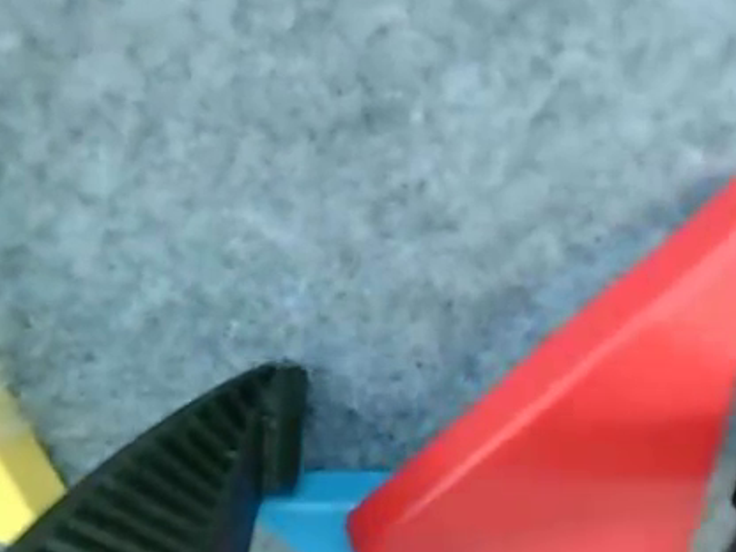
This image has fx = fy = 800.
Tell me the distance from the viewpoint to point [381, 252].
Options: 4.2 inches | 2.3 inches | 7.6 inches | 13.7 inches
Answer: 4.2 inches
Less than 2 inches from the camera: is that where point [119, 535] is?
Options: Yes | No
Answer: No
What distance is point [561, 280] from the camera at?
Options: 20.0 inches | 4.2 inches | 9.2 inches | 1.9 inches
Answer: 4.2 inches
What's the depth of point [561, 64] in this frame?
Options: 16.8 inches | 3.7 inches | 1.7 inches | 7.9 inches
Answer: 3.7 inches
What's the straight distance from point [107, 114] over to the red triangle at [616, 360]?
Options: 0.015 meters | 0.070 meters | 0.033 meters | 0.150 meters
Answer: 0.070 meters
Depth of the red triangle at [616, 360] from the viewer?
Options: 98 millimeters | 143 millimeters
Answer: 98 millimeters
